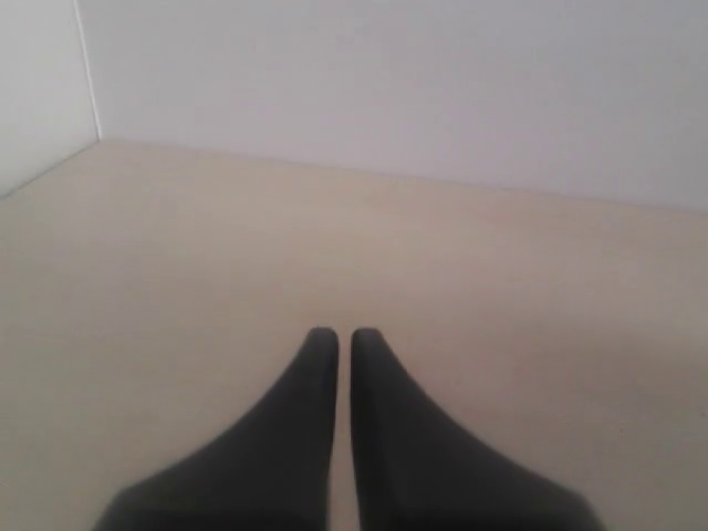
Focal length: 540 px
Operator: How far is the spot at (274,221) from me, looking through this camera in inches? Number only.
Robot: 22.5
Operator: How far is the spot at (506,354) from me, looking through this camera in inches? Number only.
Robot: 15.9
Operator: How far is the spot at (392,201) from me, looking through this camera in inches? Number only.
Robot: 24.7
Operator: How far is the spot at (111,448) from me, looking through this camera in inches? Number only.
Robot: 12.8
Operator: How far is the spot at (241,245) from me, looking through this camera in inches? Number only.
Robot: 20.8
